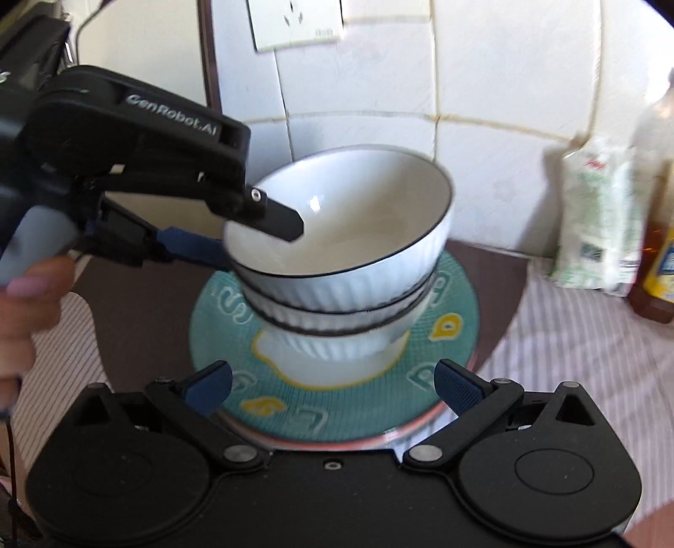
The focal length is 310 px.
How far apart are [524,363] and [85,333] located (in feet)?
1.455

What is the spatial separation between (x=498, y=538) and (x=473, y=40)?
0.297m

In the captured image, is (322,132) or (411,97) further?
(322,132)

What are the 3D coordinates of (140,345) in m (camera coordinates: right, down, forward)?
(-0.187, 0.050, 0.266)

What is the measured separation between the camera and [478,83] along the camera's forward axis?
20.2cm

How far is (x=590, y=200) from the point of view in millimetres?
195

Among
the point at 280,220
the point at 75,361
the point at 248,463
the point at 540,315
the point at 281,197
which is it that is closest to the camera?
the point at 248,463

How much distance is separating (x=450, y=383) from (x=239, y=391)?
0.130 m

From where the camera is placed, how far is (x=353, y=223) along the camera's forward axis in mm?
177

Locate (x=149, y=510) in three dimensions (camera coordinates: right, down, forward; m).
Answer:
(-0.030, 0.036, 0.036)

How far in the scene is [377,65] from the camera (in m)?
0.224

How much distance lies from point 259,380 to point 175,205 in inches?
10.78

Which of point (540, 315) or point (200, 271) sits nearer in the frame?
point (540, 315)

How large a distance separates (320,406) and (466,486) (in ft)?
0.475

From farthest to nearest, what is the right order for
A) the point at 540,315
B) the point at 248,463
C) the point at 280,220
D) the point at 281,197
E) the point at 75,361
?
1. the point at 75,361
2. the point at 540,315
3. the point at 281,197
4. the point at 280,220
5. the point at 248,463

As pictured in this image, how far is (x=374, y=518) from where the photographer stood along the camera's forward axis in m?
0.042

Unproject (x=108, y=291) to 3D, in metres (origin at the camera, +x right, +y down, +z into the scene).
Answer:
(-0.284, -0.004, 0.330)

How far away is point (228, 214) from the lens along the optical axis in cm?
12.0

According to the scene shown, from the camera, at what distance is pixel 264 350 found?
0.221 metres

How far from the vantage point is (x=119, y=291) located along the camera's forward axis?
0.326 meters

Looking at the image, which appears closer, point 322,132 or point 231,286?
point 231,286

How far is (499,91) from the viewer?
19.9cm

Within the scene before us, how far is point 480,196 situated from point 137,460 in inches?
12.80
